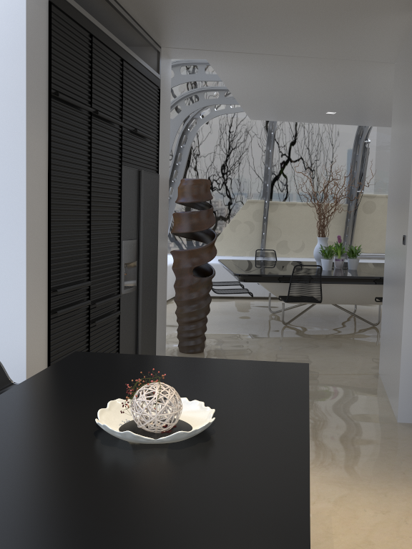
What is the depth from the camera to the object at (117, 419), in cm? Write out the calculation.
Edges: (95, 420), (214, 419)
Physical size across the view ~ 33.5 cm
Size in pixels = sqrt((214 - 95)**2 + (420 - 419)**2) = 119 px
Focal length ~ 630 px
Depth = focal length * physical size / size in pixels = 630 * 33.5 / 119 = 177.4 cm
